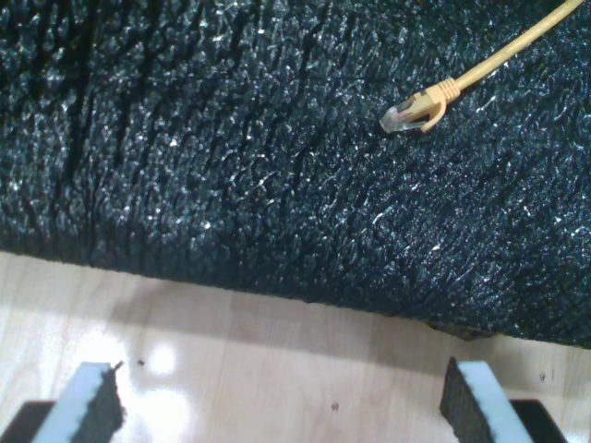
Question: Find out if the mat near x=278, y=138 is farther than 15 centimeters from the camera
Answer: Yes

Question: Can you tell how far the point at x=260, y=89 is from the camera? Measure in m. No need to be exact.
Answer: I'd say 0.24 meters.

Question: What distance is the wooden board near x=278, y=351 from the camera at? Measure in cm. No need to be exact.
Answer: 33 centimeters.

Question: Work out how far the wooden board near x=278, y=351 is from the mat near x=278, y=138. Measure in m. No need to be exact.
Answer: About 0.14 meters apart.

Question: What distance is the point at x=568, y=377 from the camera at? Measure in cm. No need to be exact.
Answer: It's about 35 centimeters away.

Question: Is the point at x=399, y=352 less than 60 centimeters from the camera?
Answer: Yes

